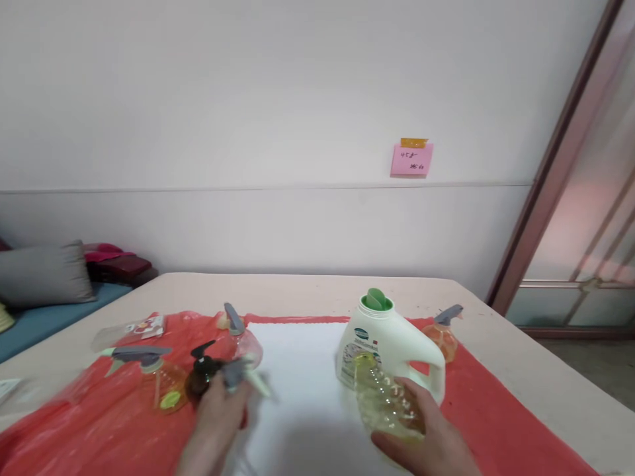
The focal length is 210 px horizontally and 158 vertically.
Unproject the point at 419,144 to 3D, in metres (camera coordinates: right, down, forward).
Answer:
(0.355, -0.439, 0.762)

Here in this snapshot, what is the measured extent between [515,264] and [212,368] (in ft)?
3.88

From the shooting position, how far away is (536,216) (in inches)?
32.74

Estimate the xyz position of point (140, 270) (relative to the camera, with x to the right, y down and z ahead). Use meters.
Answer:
(-0.782, 0.194, 0.876)

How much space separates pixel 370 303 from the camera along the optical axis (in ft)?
1.16

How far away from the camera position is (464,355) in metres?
0.52

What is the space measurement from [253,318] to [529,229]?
43.75 inches

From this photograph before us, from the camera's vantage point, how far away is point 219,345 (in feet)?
1.61

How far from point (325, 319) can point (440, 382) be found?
1.061 feet

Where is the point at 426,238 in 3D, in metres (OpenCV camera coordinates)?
(0.504, 0.004, 1.005)

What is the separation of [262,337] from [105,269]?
0.83m

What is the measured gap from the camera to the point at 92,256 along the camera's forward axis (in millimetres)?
841

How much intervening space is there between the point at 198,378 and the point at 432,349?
0.41 m

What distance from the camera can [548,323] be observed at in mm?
1147

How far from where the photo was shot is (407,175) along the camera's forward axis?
80.3 centimetres

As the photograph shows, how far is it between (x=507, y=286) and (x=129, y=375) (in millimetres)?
1377

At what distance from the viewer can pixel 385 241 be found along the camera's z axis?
1071 millimetres

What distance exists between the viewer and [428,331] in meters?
0.54
